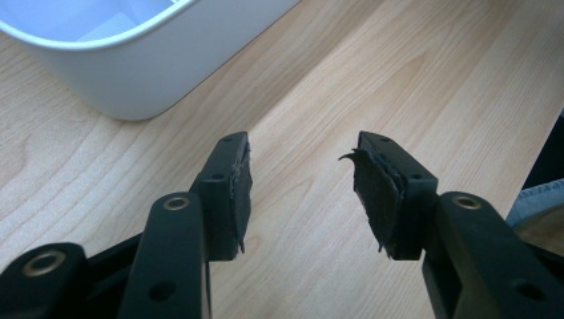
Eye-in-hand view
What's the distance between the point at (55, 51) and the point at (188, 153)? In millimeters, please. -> 86mm
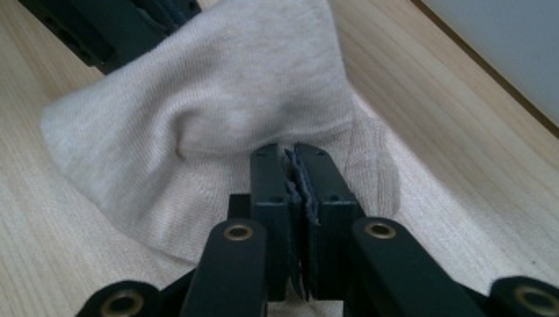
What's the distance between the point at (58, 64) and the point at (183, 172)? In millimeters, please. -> 83mm
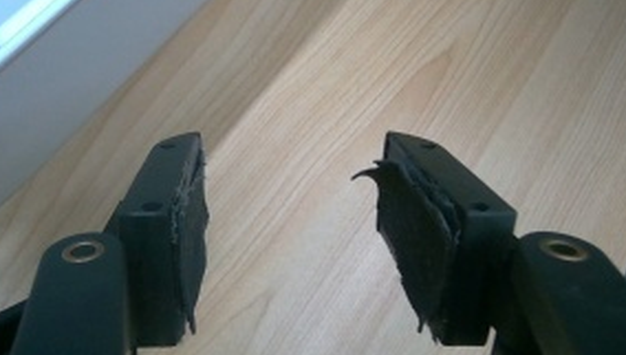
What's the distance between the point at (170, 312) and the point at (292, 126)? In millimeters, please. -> 129mm
